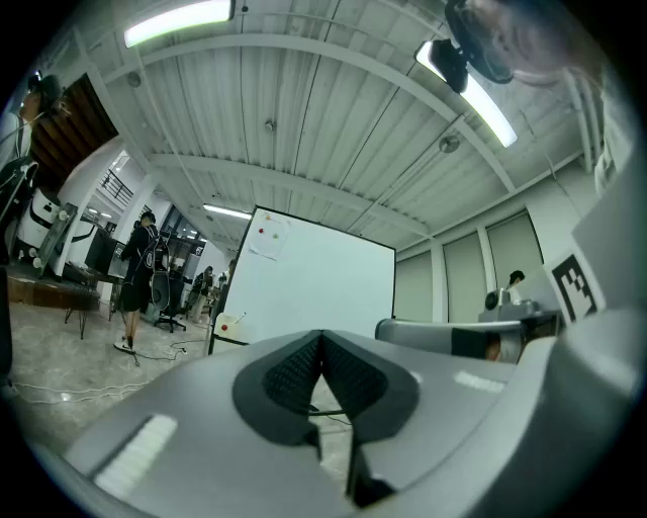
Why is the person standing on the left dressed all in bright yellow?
They're actually wearing dark clothes.
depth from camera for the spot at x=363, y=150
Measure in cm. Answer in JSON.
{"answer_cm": 150}
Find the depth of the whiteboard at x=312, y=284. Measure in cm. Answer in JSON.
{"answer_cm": 93}
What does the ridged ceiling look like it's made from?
It looks like corrugated metal sheeting.
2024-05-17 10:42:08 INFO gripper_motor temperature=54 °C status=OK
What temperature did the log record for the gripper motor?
The log recorded a gripper motor temperature of 54 °C.
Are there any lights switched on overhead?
Yes, several long lights are glowing overhead.
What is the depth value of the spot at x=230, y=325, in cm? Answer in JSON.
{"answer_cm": 66}
